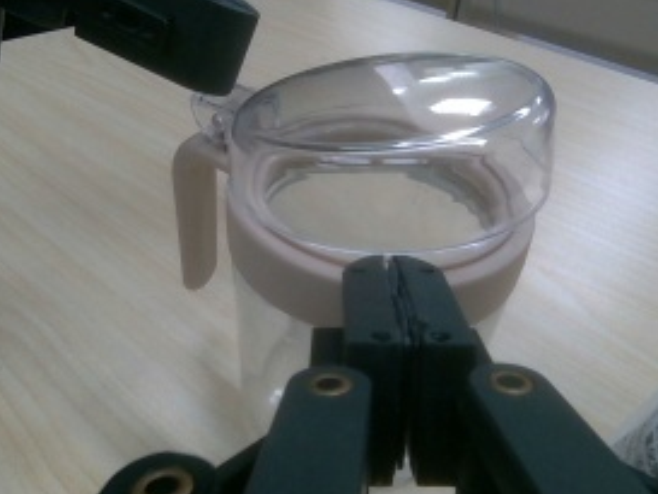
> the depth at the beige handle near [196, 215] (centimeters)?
Approximately 17.7 cm.
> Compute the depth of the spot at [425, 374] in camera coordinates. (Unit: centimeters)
I'd say 7.2 cm.
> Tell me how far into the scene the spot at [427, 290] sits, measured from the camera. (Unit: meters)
Approximately 0.088 m.
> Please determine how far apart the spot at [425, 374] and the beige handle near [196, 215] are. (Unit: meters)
The distance is about 0.123 m.
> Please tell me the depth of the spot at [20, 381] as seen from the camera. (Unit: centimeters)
Somewhere near 19.3 cm.
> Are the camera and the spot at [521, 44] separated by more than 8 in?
Yes.
